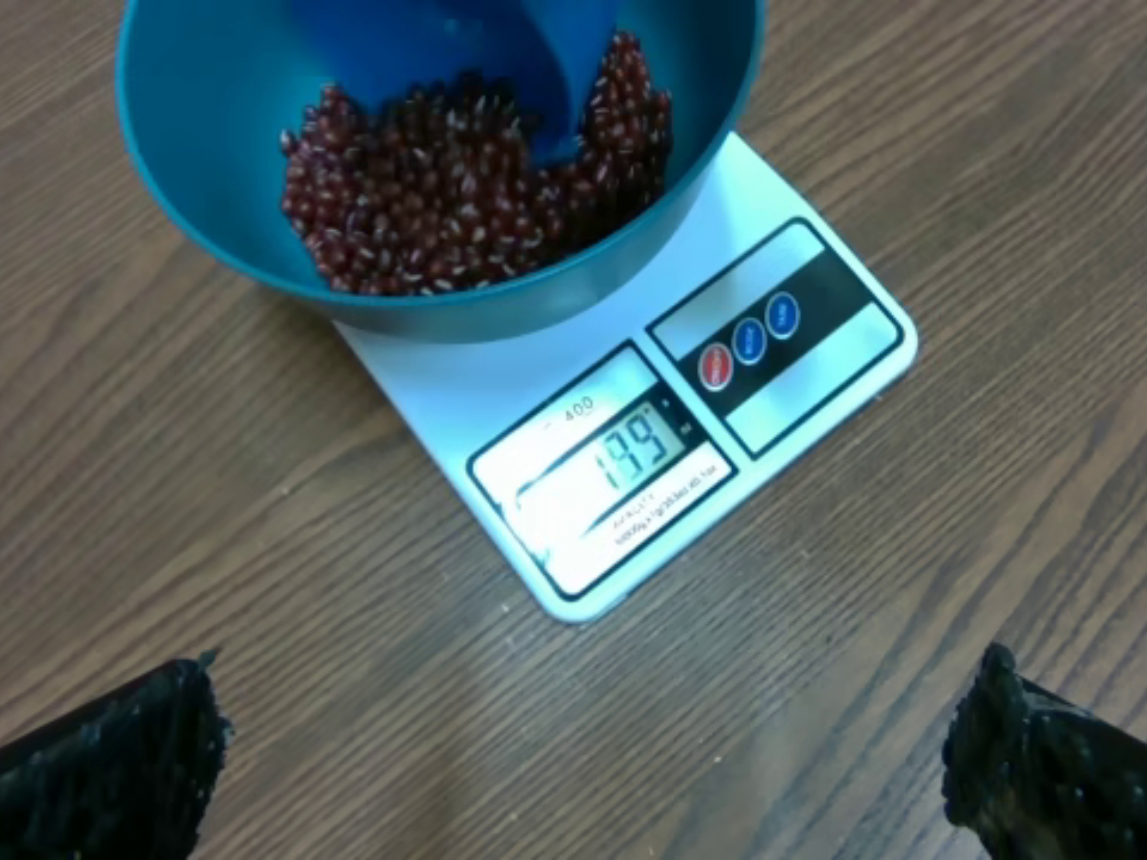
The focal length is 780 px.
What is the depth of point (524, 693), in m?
0.241
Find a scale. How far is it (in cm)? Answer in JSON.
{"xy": [605, 426], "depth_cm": 24.8}
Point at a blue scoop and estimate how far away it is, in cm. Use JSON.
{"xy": [393, 44], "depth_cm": 26.2}
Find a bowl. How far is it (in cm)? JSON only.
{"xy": [223, 72], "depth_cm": 23.0}
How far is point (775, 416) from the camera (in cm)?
24.8
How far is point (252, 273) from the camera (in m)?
0.174
